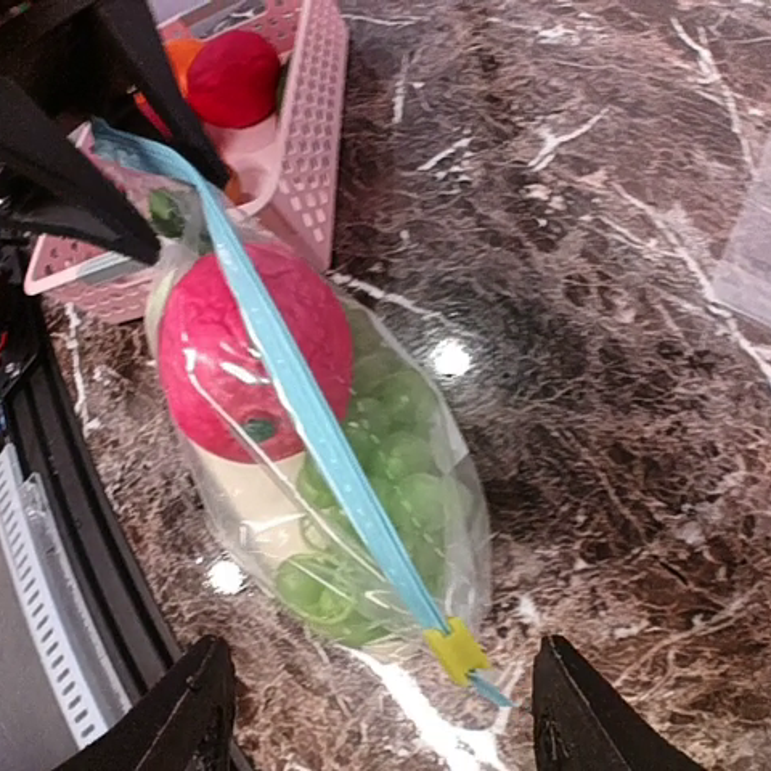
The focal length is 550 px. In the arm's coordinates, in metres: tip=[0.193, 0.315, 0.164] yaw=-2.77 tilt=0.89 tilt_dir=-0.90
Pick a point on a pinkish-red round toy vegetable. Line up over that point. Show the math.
Pinkish-red round toy vegetable: pixel (233, 73)
Where the gripper would land: (503, 623)
Error right in the image ≈ -0.146 m
Error up in the image ≈ 0.360 m
Image right, in the arm's axes = (cos(yaw), sin(yaw)) = (cos(-2.77), sin(-2.77)) = (-0.932, -0.363)
Image up, in the arm's axes = (-sin(yaw), cos(yaw)) = (0.363, -0.932)
Move = error right × image right + error up × image up = -0.146 × (-0.932, -0.363) + 0.360 × (0.363, -0.932) = (0.267, -0.283) m
Target = tip + move = (0.193, 0.315) + (0.267, -0.283) = (0.460, 0.032) m
Length of the move = √(0.267² + (-0.283)²) = 0.389 m
Lined up before the move (within 0.02 m)? 0.389 ≥ 0.02, so no
